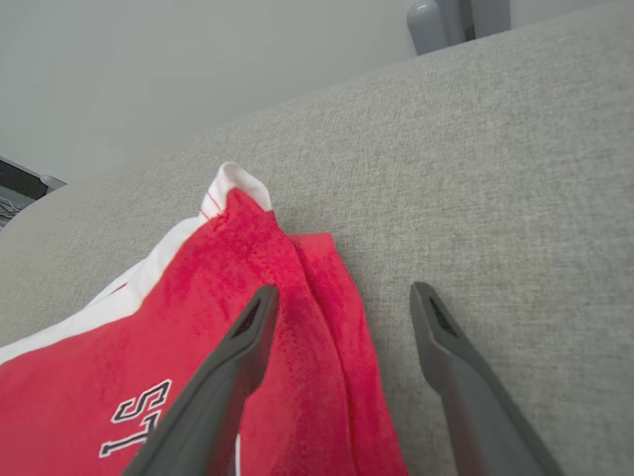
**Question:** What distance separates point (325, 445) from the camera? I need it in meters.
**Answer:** ~0.088 meters

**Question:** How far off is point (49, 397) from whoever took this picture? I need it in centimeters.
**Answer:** ~14.7 centimeters

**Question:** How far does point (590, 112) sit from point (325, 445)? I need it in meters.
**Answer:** ~0.141 meters

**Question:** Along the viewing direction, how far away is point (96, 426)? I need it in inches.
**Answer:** ~5.0 inches

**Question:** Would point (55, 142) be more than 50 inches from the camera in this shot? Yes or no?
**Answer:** No

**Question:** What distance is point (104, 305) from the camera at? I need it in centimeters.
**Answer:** ~16.7 centimeters

